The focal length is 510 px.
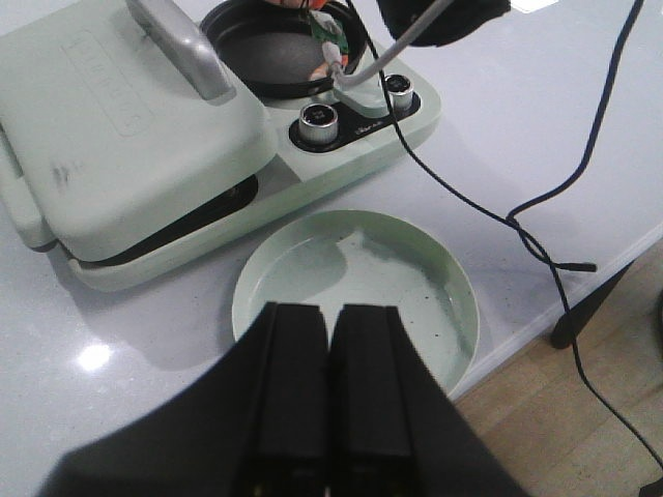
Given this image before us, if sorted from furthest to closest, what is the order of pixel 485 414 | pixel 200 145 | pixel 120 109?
pixel 485 414
pixel 120 109
pixel 200 145

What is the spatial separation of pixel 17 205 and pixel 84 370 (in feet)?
0.404

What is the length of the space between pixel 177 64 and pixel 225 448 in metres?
0.367

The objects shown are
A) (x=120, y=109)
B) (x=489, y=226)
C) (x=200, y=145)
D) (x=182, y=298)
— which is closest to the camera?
(x=200, y=145)

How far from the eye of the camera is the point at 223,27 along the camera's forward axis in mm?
528

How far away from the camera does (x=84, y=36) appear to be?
1.383 ft

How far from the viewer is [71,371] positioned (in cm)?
36.3

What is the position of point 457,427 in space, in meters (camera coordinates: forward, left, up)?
(0.077, -0.019, -0.030)

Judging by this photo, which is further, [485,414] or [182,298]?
[485,414]

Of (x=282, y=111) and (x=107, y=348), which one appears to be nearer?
(x=107, y=348)

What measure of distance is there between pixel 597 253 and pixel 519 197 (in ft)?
0.270

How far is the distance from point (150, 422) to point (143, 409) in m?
0.311

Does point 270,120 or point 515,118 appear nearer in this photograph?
point 270,120

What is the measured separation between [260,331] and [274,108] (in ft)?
1.265

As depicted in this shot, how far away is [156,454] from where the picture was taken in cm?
6.6

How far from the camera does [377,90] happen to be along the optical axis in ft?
1.373

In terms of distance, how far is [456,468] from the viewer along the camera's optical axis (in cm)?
6.8

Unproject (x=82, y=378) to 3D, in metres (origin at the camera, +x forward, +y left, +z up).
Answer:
(0.360, 0.176, -0.108)

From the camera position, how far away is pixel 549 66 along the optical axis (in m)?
0.611

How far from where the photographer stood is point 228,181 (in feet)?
1.180

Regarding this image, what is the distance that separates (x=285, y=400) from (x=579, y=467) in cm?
118.8

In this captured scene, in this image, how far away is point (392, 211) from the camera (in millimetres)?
465

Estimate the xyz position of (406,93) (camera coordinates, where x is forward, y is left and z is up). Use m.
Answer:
(0.452, -0.066, 0.117)
